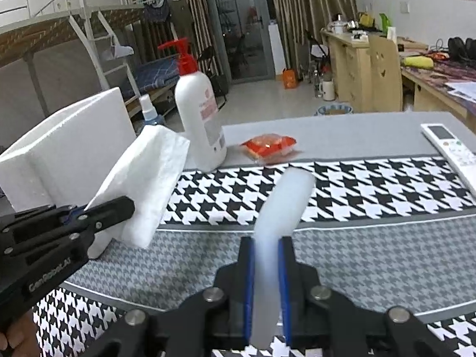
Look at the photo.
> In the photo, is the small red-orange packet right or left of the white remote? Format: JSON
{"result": "left"}
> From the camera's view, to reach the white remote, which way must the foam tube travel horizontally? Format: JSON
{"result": "right"}
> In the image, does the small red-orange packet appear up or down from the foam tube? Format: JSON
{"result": "up"}
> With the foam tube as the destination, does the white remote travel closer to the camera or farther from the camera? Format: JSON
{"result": "closer"}
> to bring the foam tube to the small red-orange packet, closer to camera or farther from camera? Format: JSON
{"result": "farther"}
